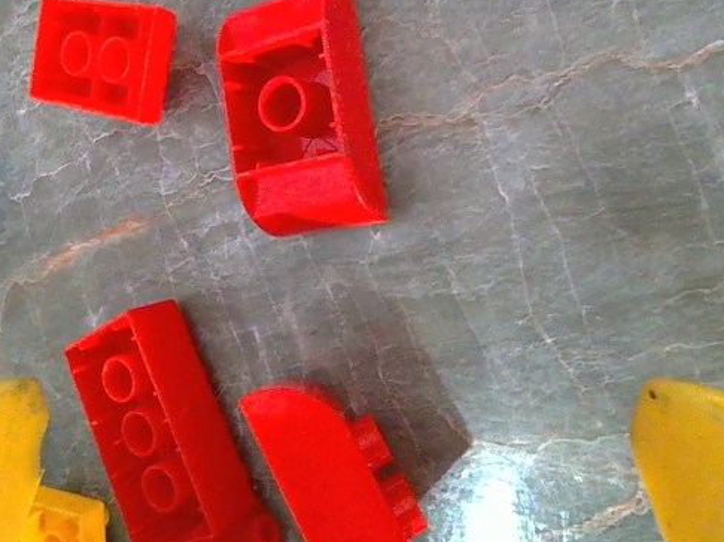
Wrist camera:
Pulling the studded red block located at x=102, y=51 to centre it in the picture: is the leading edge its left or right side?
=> right
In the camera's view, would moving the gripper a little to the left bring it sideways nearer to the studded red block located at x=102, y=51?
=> yes
